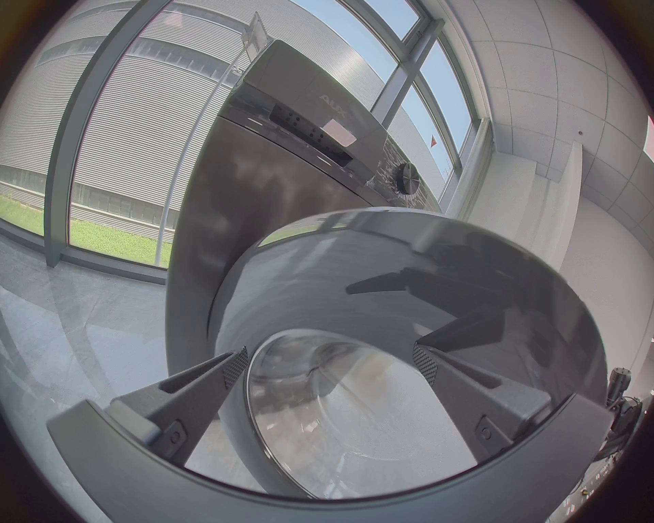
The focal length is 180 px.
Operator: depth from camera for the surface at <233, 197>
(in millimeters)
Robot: 180 millimeters.
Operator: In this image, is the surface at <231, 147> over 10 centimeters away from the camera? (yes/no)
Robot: Yes.
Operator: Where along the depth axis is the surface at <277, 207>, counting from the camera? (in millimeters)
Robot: That's 212 millimeters.
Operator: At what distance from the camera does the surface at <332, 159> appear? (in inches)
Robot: The surface at <332, 159> sits about 8 inches away.
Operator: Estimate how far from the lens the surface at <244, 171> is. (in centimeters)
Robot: It's 17 centimeters away.
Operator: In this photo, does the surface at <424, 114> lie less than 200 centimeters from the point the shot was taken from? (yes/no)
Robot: Yes.
